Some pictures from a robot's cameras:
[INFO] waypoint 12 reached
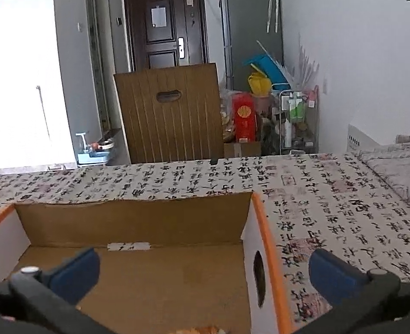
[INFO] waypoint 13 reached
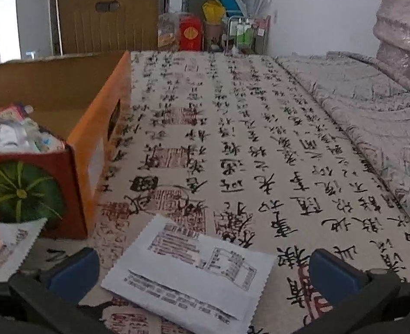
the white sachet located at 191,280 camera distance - 0.164 m
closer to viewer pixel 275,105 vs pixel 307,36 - pixel 275,105
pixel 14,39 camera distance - 2.288 m
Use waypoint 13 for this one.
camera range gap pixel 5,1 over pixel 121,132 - 1.762 m
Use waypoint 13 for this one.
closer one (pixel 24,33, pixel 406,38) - pixel 406,38
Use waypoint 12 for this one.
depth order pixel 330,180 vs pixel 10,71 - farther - pixel 10,71
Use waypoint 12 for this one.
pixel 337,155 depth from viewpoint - 0.653 m
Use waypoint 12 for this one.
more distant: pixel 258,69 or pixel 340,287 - pixel 258,69
